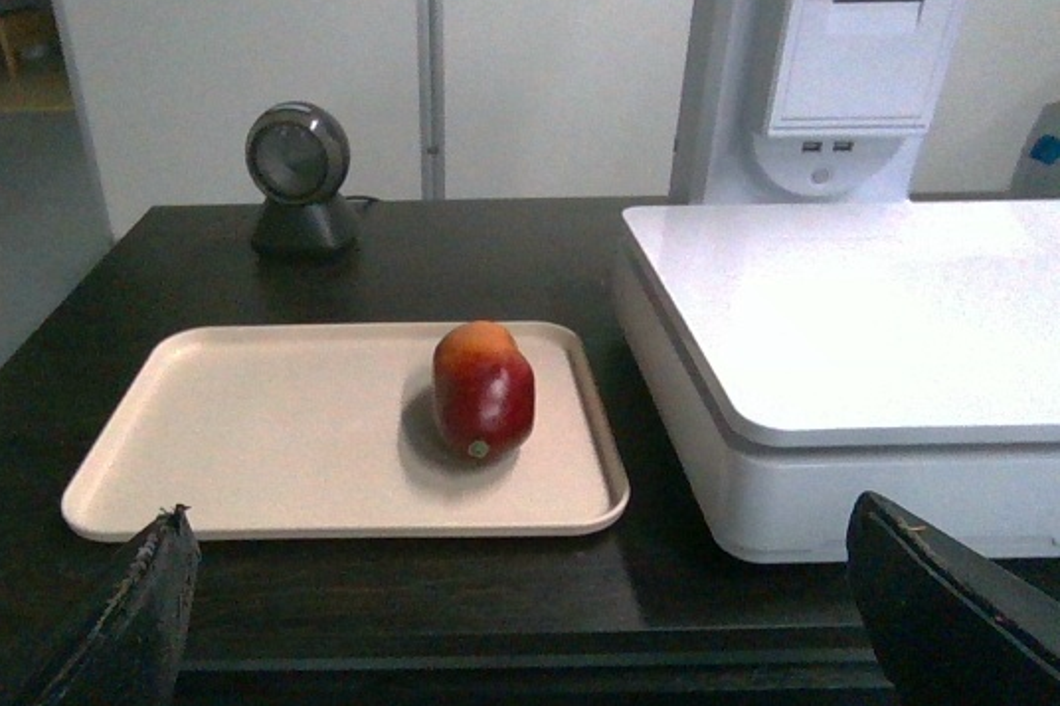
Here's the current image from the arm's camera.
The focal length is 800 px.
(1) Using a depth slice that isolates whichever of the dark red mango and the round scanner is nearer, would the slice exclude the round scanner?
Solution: yes
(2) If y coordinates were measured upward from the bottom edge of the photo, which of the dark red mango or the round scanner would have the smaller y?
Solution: the dark red mango
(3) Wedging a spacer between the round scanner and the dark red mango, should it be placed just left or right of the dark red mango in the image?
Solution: left
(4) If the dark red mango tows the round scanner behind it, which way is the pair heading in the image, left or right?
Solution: right
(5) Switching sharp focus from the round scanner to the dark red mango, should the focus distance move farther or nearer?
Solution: nearer
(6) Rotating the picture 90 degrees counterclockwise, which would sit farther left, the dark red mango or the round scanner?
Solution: the round scanner
